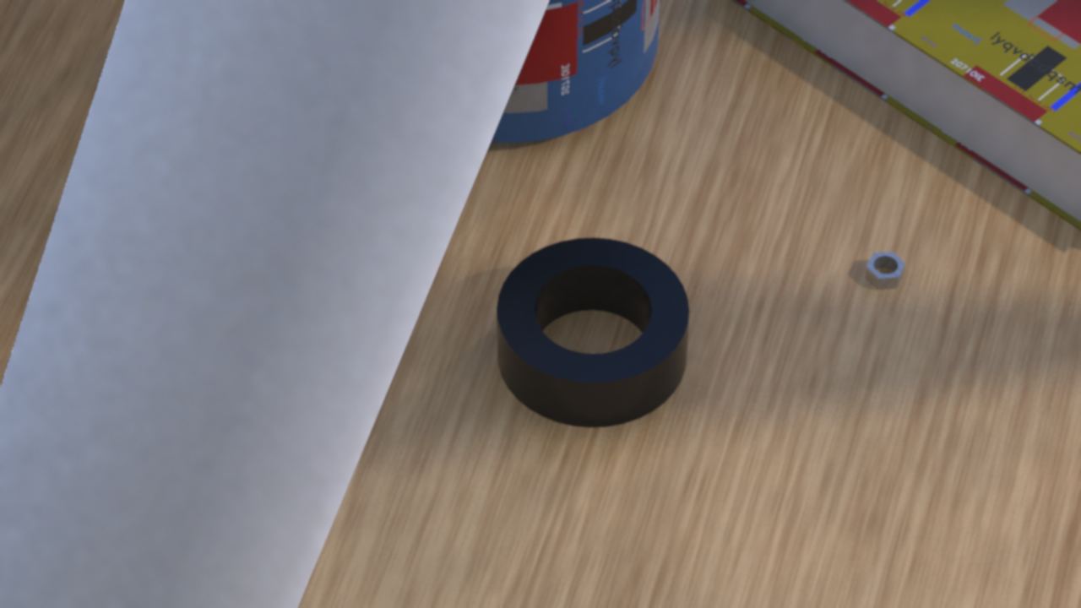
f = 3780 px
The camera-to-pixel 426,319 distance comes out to forty-one inches.
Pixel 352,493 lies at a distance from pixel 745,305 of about five inches.
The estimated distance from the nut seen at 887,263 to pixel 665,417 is three inches.
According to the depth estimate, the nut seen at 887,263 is forty-two inches from the camera.
